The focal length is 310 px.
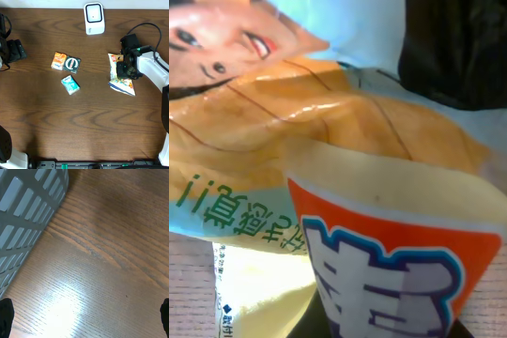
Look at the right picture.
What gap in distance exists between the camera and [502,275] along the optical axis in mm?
112

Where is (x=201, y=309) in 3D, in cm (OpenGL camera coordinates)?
(-5.7, -5.9, -13.4)

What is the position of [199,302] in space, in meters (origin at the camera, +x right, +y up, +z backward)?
(-0.058, -0.056, -0.133)

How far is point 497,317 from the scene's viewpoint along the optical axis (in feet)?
0.386

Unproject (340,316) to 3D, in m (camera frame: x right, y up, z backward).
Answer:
(0.001, -0.030, -0.061)

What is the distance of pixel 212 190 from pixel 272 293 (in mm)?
46

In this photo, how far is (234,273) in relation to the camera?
120 mm

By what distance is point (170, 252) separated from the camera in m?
0.127

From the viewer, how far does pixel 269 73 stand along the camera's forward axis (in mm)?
96

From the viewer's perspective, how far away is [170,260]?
0.128 meters

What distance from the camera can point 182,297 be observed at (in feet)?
0.438

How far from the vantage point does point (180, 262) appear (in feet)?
0.420

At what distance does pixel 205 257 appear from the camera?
126 millimetres
